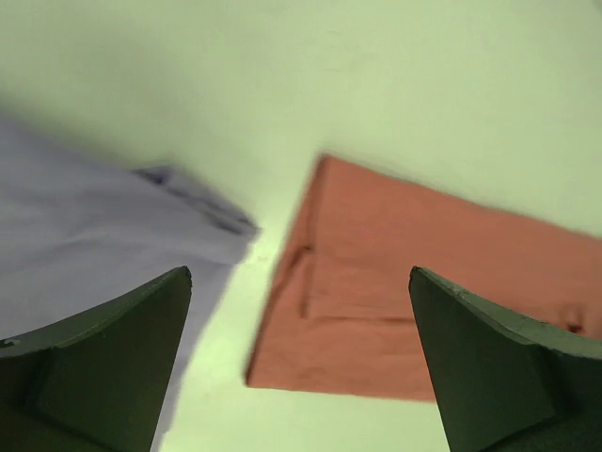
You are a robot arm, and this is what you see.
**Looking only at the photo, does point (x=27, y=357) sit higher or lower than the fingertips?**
Point (x=27, y=357) is lower in the photo.

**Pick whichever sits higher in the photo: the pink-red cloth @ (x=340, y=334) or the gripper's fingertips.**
The gripper's fingertips are higher in the photo.

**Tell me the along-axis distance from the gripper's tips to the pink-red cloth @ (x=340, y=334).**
Around 7.0 centimeters to go.

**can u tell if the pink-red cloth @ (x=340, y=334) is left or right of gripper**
That's right.

